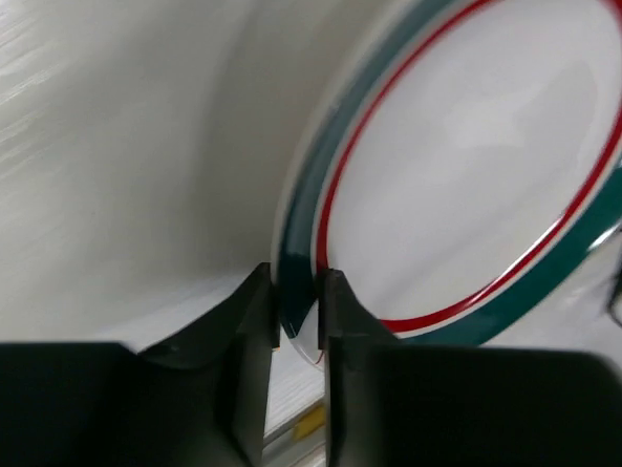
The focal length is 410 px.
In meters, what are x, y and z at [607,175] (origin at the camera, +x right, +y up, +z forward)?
(0.153, 0.030, 0.209)

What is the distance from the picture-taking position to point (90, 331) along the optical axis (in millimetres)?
137

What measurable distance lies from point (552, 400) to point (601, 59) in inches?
7.27

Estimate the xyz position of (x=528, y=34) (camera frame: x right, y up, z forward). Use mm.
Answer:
(77, 71, 144)

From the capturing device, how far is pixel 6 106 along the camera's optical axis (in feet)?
0.303

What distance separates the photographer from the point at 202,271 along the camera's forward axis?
0.473 ft

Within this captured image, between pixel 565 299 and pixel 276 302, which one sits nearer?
pixel 276 302

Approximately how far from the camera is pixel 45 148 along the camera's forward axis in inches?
3.96

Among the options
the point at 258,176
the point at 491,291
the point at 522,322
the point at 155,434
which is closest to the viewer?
the point at 155,434

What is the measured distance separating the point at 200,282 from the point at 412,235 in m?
0.092

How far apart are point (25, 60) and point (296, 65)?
65 mm

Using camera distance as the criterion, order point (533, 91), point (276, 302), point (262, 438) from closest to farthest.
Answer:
point (262, 438) < point (276, 302) < point (533, 91)

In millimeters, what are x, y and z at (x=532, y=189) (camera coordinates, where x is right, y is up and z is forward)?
(106, 21, 195)

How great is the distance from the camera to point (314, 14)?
11.2 cm

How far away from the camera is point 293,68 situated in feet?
0.386

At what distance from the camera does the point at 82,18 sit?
89 millimetres

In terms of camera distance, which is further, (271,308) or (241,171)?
(241,171)

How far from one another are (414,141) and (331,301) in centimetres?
7.5

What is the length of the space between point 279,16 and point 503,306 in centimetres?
20.6

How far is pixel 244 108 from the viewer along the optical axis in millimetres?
118

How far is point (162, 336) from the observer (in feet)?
0.501

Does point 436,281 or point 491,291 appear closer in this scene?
point 436,281

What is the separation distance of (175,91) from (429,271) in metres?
0.142
